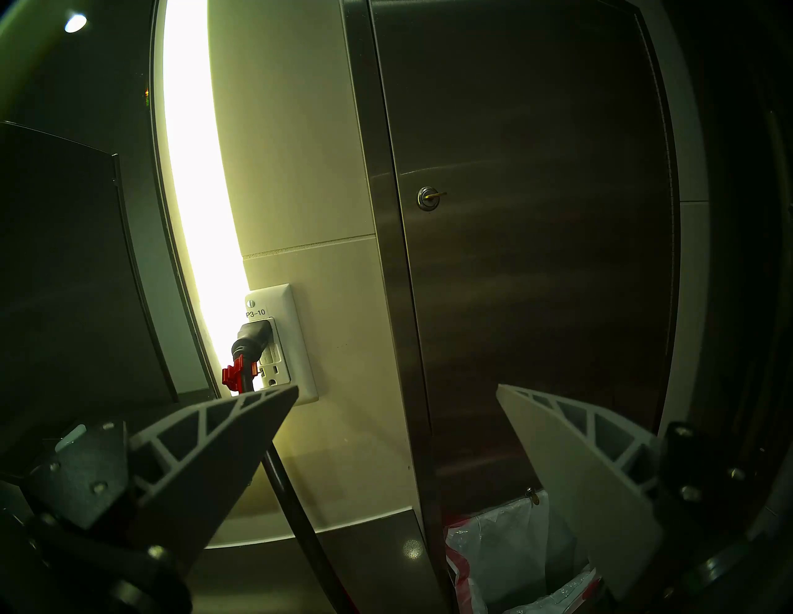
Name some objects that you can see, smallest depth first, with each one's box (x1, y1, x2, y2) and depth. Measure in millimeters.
red plastic clip: [221, 355, 258, 392]; 202 mm
white wall outlet: [245, 284, 318, 405]; 280 mm
metal cabinet door: [371, 0, 677, 513]; 290 mm
white plastic bag: [446, 491, 549, 614]; 508 mm

